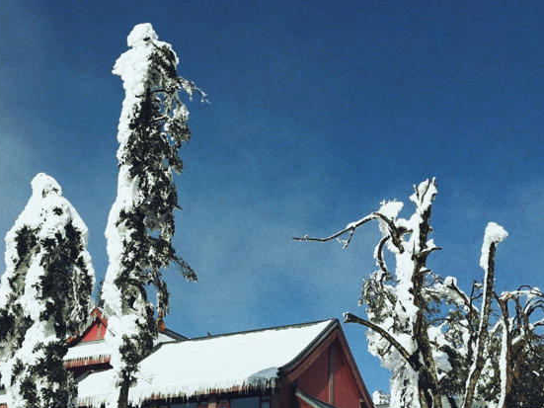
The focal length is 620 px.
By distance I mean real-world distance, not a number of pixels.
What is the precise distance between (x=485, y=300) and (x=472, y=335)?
61 centimetres

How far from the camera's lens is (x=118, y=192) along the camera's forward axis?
56.7ft

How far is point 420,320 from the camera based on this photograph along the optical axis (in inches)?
322

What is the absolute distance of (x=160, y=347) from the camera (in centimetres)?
3130

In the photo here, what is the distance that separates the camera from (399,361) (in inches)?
775

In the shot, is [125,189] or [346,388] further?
[346,388]

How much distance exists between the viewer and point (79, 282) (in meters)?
17.0

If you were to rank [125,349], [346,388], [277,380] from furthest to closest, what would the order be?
[346,388] → [277,380] → [125,349]

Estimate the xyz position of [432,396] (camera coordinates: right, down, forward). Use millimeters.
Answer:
(2027, 2441, 7721)

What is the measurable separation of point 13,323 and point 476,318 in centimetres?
1250

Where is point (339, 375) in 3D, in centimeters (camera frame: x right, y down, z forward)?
(323, 835, 2948)

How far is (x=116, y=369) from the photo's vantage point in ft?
50.0

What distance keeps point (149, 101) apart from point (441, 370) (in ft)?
36.5

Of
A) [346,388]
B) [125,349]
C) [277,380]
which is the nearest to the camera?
[125,349]

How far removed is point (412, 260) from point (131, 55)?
1293cm

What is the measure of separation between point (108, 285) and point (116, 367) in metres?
2.18

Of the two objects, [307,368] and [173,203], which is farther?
[307,368]

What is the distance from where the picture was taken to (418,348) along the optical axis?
813cm

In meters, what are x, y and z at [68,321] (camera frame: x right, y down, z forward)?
(-5.58, 3.22, 16.47)

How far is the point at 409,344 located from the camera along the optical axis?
825cm

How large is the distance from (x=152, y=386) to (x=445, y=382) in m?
15.1

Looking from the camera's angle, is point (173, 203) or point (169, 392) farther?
point (169, 392)

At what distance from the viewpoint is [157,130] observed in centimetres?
1816
